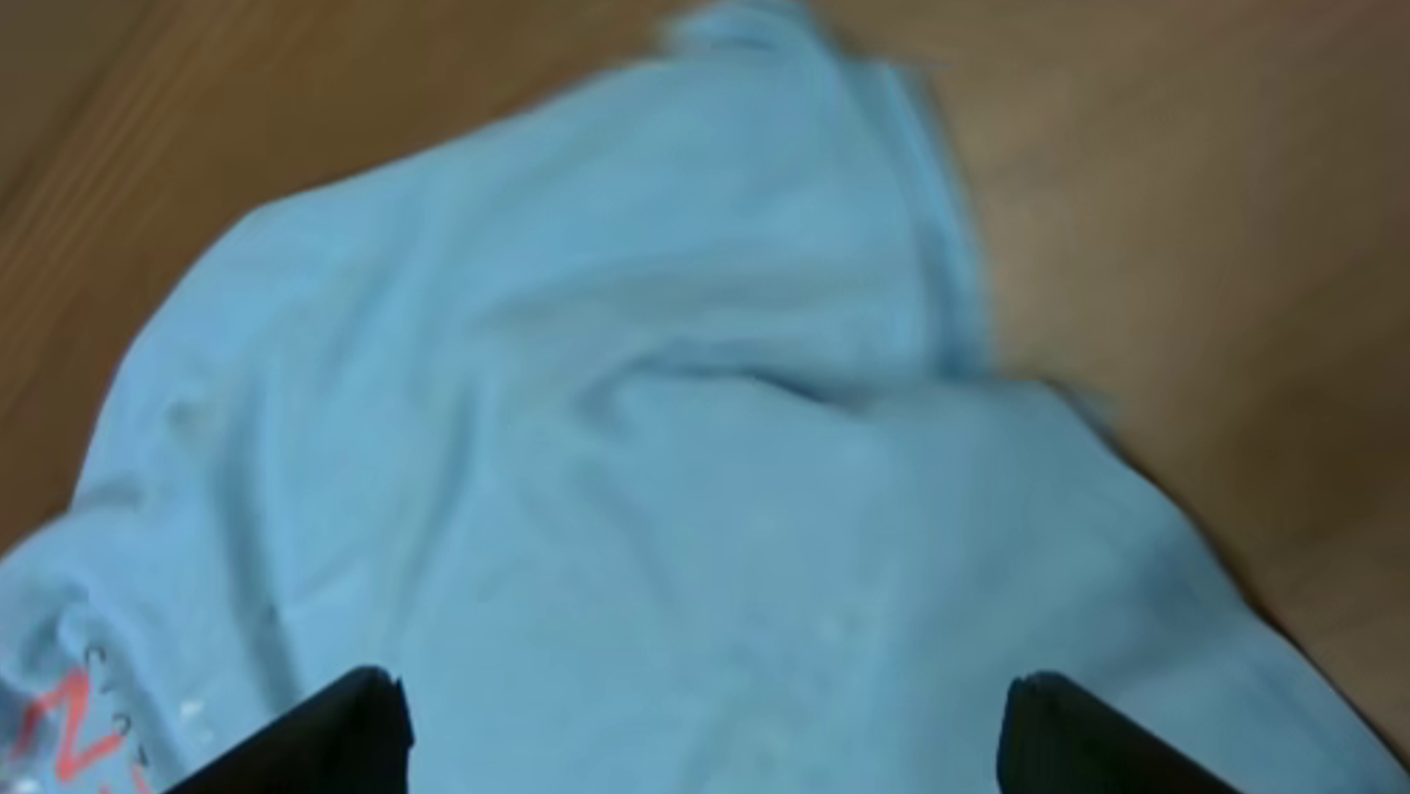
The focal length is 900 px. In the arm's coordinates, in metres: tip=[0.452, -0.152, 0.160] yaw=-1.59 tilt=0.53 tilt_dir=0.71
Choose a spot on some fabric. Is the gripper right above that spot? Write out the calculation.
Fabric: pixel (564, 442)
Where the gripper would land: (924, 490)
Error right in the picture ≈ -0.115 m
Error up in the picture ≈ 0.009 m
Picture right, in the arm's axes = (cos(yaw), sin(yaw)) = (cos(-1.59), sin(-1.59)) = (-0.019, -1.000)
Picture up, in the arm's axes = (-sin(yaw), cos(yaw)) = (1.000, -0.019)
Move = error right × picture right + error up × picture up = -0.115 × (-0.019, -1.000) + 0.009 × (1.000, -0.019) = (0.011, 0.115) m
Goal = tip + move = (0.452, -0.152) + (0.011, 0.115) = (0.463, -0.037) m
Distance to move = √(0.011² + 0.115²) = 0.116 m
Lined up (within 0.02 m)? 0.116 ≥ 0.02, so no
